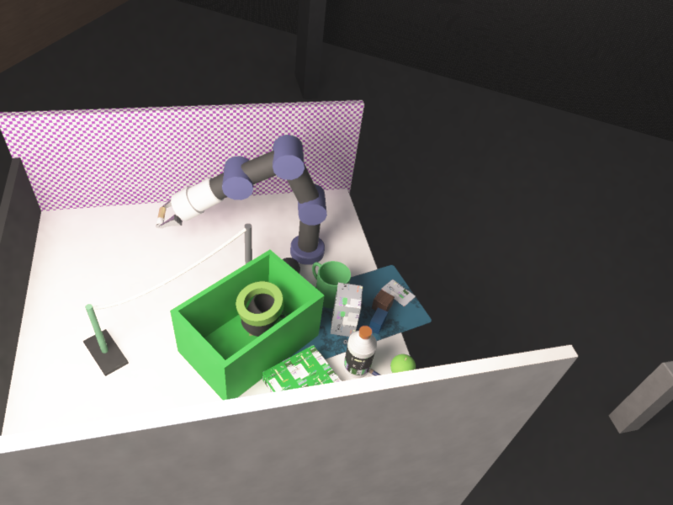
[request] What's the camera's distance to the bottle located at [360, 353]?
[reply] Somewhere near 1.28 m.
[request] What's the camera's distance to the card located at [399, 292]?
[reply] Somewhere near 1.57 m.
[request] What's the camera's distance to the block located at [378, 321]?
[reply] Somewhere near 1.44 m.
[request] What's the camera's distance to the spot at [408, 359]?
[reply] Somewhere near 1.35 m.
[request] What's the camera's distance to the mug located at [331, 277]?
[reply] Somewhere near 1.54 m.
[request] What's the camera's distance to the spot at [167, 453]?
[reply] Somewhere near 0.70 m.
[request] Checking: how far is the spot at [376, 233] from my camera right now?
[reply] It's 2.83 m away.
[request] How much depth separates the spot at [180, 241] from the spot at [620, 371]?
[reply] My estimate is 0.78 m.
